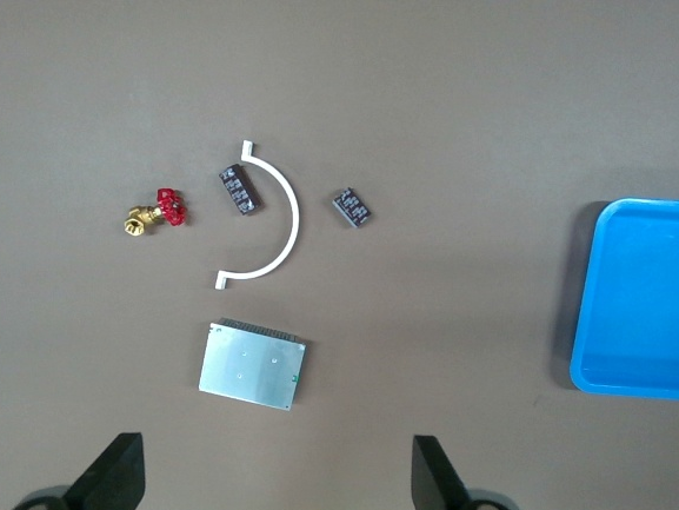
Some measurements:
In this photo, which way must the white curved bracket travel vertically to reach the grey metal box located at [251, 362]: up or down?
down

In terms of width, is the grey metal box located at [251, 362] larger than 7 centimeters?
Yes

